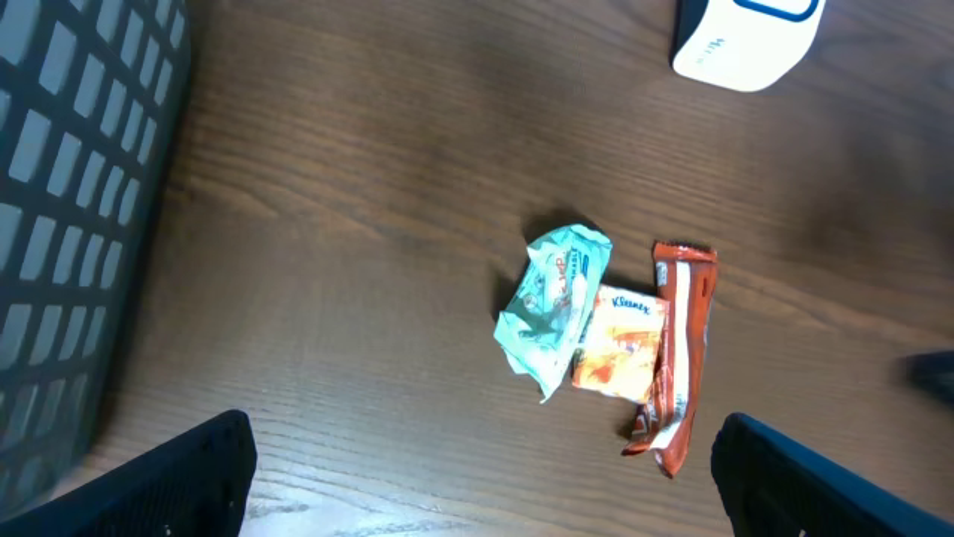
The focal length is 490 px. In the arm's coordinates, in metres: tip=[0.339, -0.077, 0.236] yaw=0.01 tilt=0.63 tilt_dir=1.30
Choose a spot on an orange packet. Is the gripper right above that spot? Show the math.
Orange packet: at (687, 263)
Spot straight below the gripper: (407, 370)
Gap right in the picture ≈ 0.204 m
Gap up in the picture ≈ 0.079 m
Picture right, in the arm's axes = (cos(yaw), sin(yaw)) = (cos(0.01), sin(0.01)) = (1.000, 0.010)
Picture up, in the arm's axes = (-sin(yaw), cos(yaw)) = (-0.010, 1.000)
Move = gap right × picture right + gap up × picture up = 0.204 × (1.000, 0.010) + 0.079 × (-0.010, 1.000) = (0.203, 0.081) m
New position = tip + move = (0.339, -0.077) + (0.203, 0.081) = (0.542, 0.004) m
Length of the move = √(0.203² + 0.081²) = 0.219 m
Lined up (within 0.02 m)? 0.219 ≥ 0.02, so no
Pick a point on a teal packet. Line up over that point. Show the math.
Teal packet: at (541, 321)
Spot straight below the gripper: (407, 370)
Gap right in the picture ≈ 0.083 m
Gap up in the picture ≈ 0.033 m
Picture right, in the arm's axes = (cos(yaw), sin(yaw)) = (cos(0.01), sin(0.01)) = (1.000, 0.010)
Picture up, in the arm's axes = (-sin(yaw), cos(yaw)) = (-0.010, 1.000)
Move = gap right × picture right + gap up × picture up = 0.083 × (1.000, 0.010) + 0.033 × (-0.010, 1.000) = (0.083, 0.034) m
New position = tip + move = (0.339, -0.077) + (0.083, 0.034) = (0.422, -0.043) m
Length of the move = √(0.083² + 0.034²) = 0.090 m
Lined up already (within 0.02 m)? 0.090 ≥ 0.02, so no
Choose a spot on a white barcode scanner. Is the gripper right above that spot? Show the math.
White barcode scanner: at (743, 39)
Spot straight below the gripper: (407, 370)
Gap right in the picture ≈ 0.227 m
Gap up in the picture ≈ 0.236 m
Picture right, in the arm's axes = (cos(yaw), sin(yaw)) = (cos(0.01), sin(0.01)) = (1.000, 0.010)
Picture up, in the arm's axes = (-sin(yaw), cos(yaw)) = (-0.010, 1.000)
Move = gap right × picture right + gap up × picture up = 0.227 × (1.000, 0.010) + 0.236 × (-0.010, 1.000) = (0.225, 0.238) m
New position = tip + move = (0.339, -0.077) + (0.225, 0.238) = (0.564, 0.161) m
Length of the move = √(0.225² + 0.238²) = 0.328 m
Lined up (within 0.02 m)? 0.328 ≥ 0.02, so no
